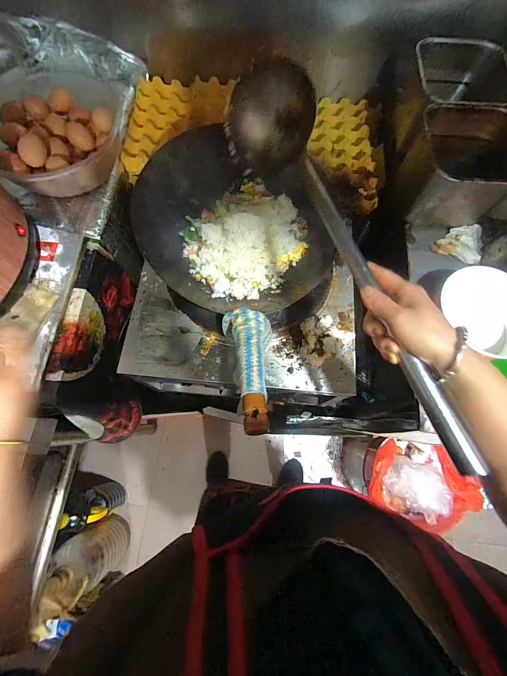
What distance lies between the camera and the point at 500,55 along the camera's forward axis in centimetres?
50.9

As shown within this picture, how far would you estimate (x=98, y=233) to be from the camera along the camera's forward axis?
0.603 metres

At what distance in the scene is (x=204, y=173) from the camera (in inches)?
22.83

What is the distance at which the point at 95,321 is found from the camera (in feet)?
1.977

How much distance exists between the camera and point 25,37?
65.1cm

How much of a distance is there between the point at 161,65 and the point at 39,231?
533 mm

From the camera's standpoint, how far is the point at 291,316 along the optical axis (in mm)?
597

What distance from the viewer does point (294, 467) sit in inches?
44.22

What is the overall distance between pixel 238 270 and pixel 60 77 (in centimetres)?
57.1

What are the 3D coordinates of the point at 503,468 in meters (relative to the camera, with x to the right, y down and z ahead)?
(0.225, 0.117, 0.255)

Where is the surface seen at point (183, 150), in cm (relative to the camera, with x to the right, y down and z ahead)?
(-13.1, -35.1, 53.1)

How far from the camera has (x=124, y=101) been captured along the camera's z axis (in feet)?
2.245

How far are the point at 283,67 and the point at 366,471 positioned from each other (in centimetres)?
97.8

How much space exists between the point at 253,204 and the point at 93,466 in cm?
110.0

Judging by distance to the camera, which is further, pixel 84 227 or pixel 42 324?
pixel 84 227

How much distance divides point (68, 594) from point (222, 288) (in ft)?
3.075

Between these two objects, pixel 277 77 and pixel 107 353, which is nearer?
pixel 277 77

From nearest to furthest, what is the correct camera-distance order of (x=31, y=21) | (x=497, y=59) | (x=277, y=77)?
(x=277, y=77)
(x=497, y=59)
(x=31, y=21)

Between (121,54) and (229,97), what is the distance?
54.4 centimetres

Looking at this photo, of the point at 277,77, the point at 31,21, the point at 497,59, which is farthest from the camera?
the point at 31,21

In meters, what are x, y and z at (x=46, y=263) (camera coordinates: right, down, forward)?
(-0.415, -0.150, 0.568)

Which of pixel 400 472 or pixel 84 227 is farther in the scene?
pixel 400 472

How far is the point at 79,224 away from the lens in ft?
1.952
